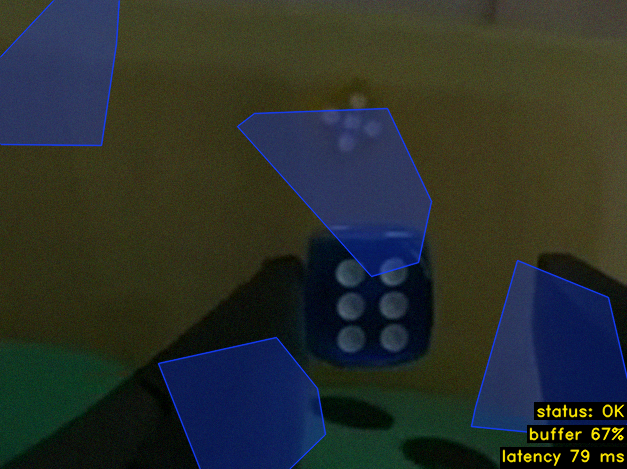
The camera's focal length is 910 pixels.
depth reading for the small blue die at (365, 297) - 0.128 m.
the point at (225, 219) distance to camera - 0.193 m.
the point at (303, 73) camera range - 0.190 m.
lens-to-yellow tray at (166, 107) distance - 0.189 m.
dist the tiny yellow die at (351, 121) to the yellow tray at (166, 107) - 0.038 m.
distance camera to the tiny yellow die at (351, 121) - 0.192 m.
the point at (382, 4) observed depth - 0.189 m.
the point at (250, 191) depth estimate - 0.193 m.
